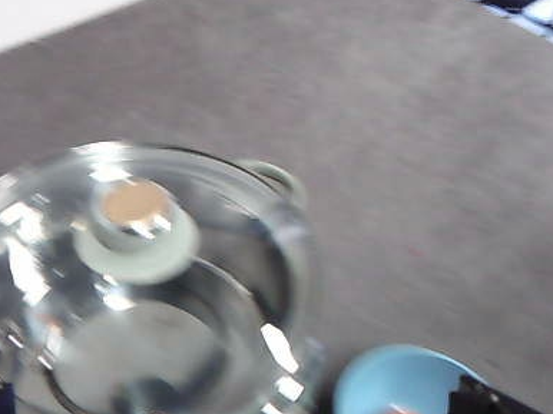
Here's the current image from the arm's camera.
Where should a robot be, right or left of the lid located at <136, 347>, to push it away from the side edge of the picture it's nearest?

left

If the camera had to face the bowl located at <398, 376> squarely, which way would it rotate, left or right?

right

If the gripper shifted slightly left, as seen from its camera, would its distance to the lid become smaller or larger?

smaller

